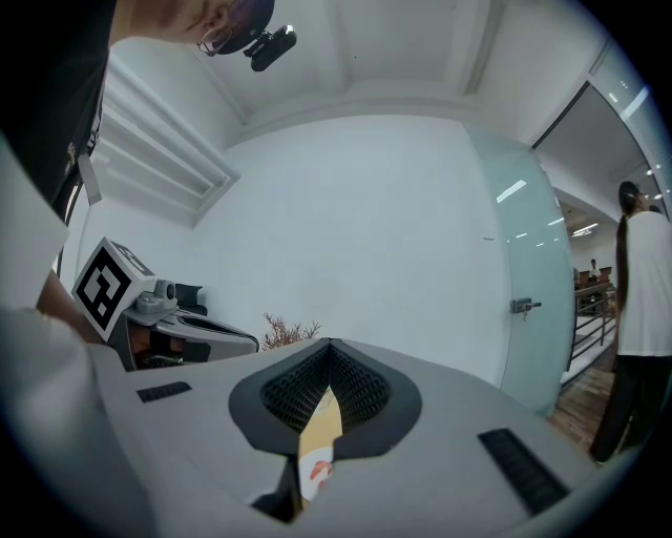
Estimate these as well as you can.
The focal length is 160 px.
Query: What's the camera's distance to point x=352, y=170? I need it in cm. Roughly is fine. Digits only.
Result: 94
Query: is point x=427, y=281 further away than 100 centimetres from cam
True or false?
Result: false
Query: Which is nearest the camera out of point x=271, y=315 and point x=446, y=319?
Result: point x=446, y=319
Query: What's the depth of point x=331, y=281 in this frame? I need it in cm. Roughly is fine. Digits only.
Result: 87
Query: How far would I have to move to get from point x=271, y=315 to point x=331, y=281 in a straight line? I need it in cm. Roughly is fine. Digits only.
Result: 43
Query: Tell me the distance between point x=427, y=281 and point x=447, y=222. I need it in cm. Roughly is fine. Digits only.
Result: 37
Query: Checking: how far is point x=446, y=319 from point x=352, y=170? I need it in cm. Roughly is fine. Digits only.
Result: 105
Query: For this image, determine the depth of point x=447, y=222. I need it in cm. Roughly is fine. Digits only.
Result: 78
